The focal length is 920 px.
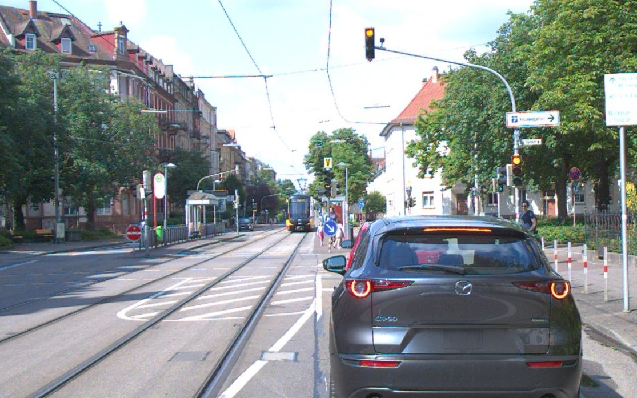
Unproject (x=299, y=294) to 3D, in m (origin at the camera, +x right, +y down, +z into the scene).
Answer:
(-0.37, 1.79, 18.18)

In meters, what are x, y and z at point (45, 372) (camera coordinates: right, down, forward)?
(-2.74, 1.67, 9.61)

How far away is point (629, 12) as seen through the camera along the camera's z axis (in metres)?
30.9

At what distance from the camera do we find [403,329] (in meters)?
5.98

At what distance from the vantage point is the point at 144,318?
14475 mm

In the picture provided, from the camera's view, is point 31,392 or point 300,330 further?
point 300,330

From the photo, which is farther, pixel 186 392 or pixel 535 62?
pixel 535 62

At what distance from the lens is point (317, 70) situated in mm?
29413

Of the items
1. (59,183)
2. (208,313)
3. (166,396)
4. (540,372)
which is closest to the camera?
(540,372)

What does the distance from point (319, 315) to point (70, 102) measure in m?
54.7

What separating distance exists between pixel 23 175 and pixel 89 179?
5504 millimetres

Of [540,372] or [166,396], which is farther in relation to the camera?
[166,396]

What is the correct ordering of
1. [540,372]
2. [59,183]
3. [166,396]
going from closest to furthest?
[540,372] < [166,396] < [59,183]

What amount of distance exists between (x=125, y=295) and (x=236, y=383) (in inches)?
444

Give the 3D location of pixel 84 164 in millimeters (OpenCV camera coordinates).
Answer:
(-15351, -2141, 62829)

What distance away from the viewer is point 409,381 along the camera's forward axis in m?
5.89

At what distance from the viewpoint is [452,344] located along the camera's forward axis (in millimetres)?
5989

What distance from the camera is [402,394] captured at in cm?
592

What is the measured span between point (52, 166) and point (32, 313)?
4407 cm

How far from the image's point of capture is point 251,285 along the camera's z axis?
20647mm

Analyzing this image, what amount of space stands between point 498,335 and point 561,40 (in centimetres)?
2983

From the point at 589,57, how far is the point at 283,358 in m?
24.7

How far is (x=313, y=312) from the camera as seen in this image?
15.1 m
